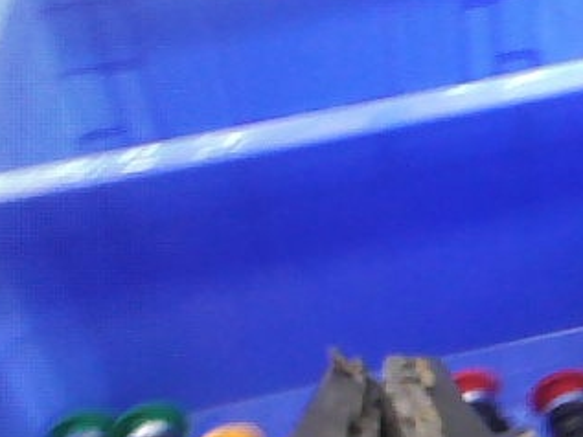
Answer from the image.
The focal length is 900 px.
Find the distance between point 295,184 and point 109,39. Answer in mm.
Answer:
341 millimeters
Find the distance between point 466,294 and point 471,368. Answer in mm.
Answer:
45 millimeters
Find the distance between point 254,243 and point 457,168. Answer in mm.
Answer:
106 millimeters
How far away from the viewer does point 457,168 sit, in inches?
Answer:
17.2 inches
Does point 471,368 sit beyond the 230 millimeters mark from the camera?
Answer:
Yes
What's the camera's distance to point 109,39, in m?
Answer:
0.717 meters
